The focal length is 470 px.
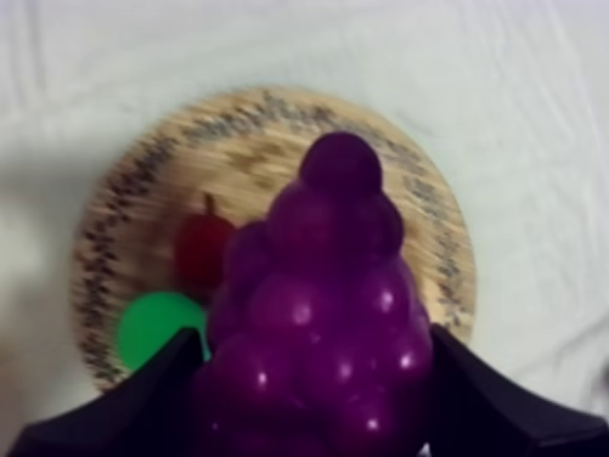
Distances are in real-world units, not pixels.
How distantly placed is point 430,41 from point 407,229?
0.169 m

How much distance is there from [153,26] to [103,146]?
105 millimetres

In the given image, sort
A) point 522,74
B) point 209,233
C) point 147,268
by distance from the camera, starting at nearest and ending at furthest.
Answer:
1. point 209,233
2. point 147,268
3. point 522,74

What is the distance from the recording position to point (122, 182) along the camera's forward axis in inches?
13.01

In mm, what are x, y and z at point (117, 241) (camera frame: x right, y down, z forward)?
(-140, 9, 332)

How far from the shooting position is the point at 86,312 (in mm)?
327

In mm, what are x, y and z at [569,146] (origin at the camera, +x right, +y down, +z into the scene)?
(268, -83, 416)

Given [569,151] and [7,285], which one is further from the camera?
[569,151]

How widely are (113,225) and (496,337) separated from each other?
13.48 inches

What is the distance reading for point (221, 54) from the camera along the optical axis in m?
0.352

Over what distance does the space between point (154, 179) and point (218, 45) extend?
11.8 centimetres

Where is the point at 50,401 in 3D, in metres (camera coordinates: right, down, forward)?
(-0.210, 0.143, 0.329)

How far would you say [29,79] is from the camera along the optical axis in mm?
321

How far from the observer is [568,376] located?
1.376ft

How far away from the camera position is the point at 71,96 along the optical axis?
12.96 inches

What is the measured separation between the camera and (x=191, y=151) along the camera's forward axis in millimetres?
340

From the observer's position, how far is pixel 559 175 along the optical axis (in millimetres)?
413

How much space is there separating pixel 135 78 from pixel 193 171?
0.298ft

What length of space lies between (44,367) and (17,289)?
6.7cm

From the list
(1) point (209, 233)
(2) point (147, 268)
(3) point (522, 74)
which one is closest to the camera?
(1) point (209, 233)

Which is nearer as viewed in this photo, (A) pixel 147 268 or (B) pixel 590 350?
(A) pixel 147 268

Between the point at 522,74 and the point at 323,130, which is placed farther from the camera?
the point at 522,74

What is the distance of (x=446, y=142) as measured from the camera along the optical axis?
38.9 cm
